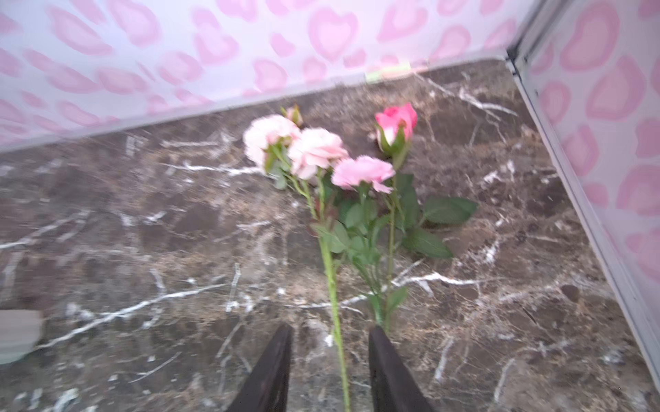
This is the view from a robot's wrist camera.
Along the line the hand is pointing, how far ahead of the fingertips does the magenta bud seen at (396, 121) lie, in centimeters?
approx. 23.7 centimeters

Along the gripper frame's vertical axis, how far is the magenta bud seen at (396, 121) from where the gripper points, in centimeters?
up by 4.9 centimeters

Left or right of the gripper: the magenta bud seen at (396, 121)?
right

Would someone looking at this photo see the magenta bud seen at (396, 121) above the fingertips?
yes

